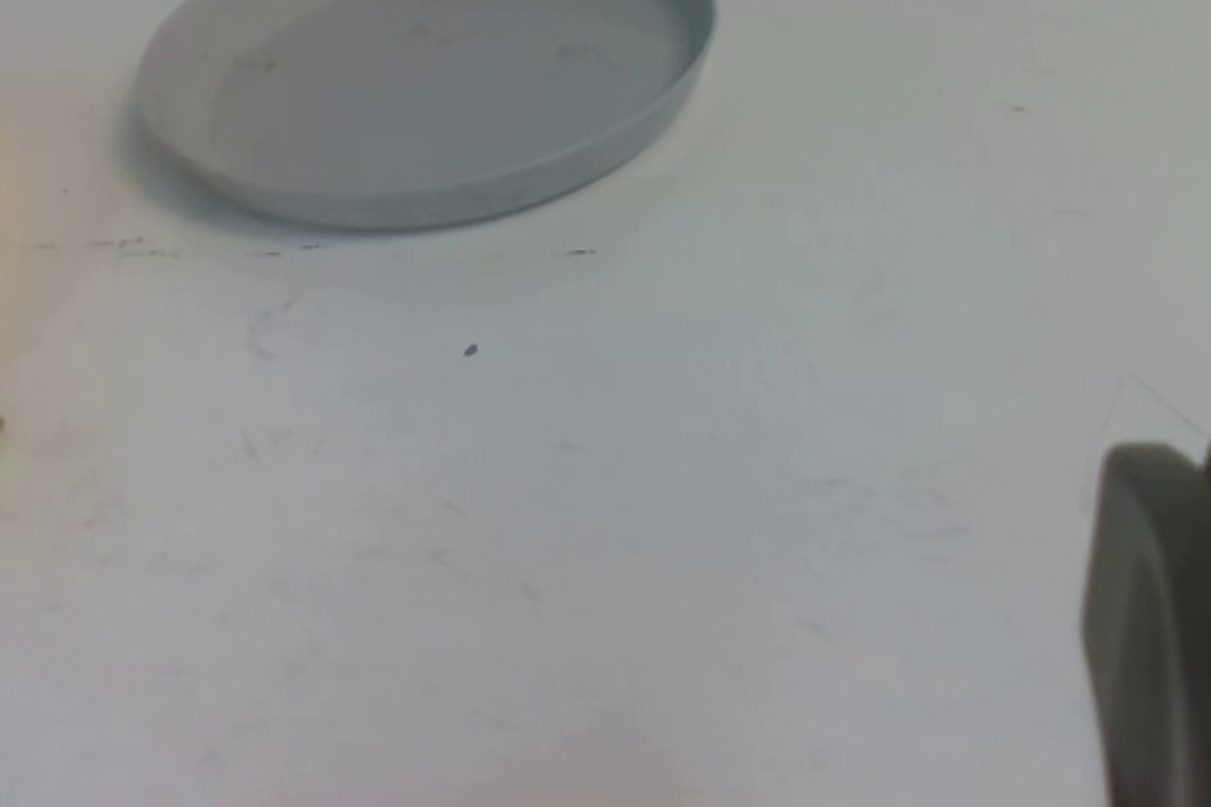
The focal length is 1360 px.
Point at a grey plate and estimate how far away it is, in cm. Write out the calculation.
Location: (425, 66)
Edge pixels: (138, 118), (716, 22)
Size in pixels = √((716 - 138)² + (118 - 22)²) = 586 px
Real size ≈ 18.0 cm
Distance from the camera = focal length · real size / size in pixels = 1360 · 18.0 / 586 = 41.8 cm
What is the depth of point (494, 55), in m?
0.454
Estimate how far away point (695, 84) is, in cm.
42.3
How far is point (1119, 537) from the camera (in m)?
0.114
